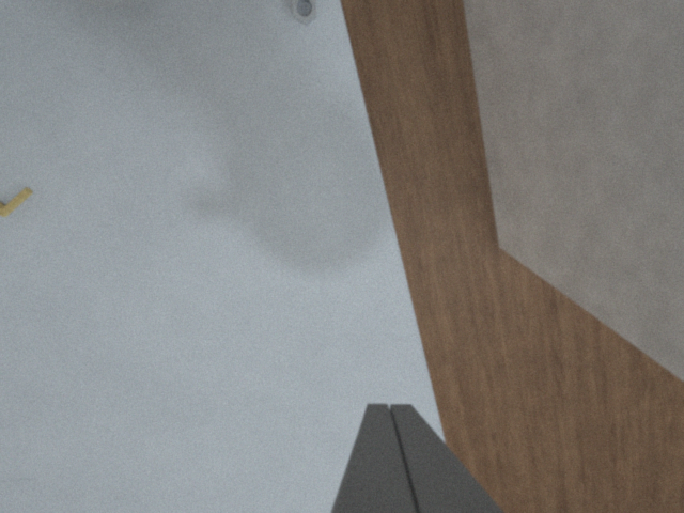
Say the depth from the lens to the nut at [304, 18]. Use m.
0.159 metres.
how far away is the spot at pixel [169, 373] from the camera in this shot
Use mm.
218 millimetres.
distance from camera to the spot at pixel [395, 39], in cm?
86.2 centimetres.
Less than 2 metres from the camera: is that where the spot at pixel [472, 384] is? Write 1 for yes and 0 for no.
1
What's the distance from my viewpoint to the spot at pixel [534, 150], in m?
0.711 metres.
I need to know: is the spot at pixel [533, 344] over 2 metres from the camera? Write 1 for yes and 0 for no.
0
